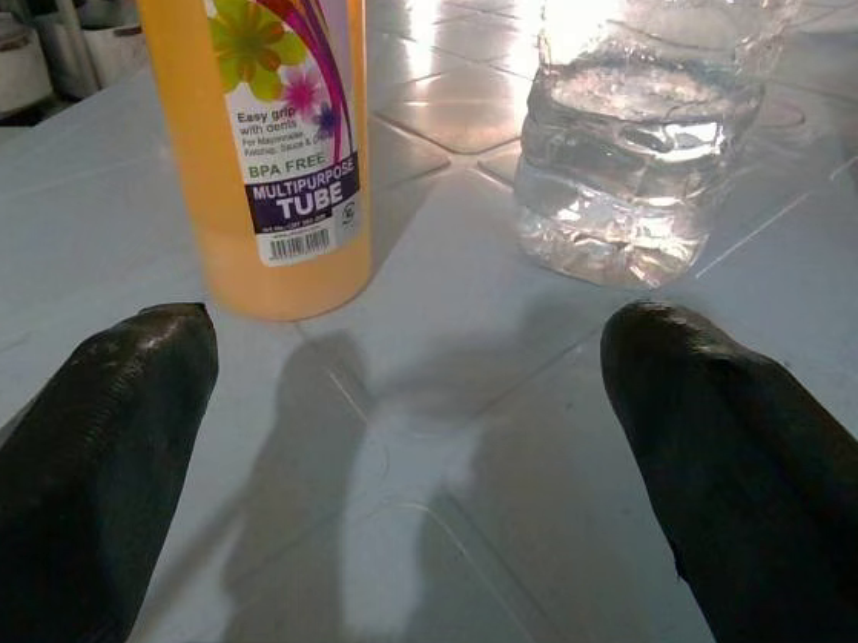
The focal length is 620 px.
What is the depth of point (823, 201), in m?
0.228
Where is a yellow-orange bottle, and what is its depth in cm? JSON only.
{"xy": [252, 19], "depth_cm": 12.8}
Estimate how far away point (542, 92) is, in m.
0.165
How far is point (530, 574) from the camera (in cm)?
11.4
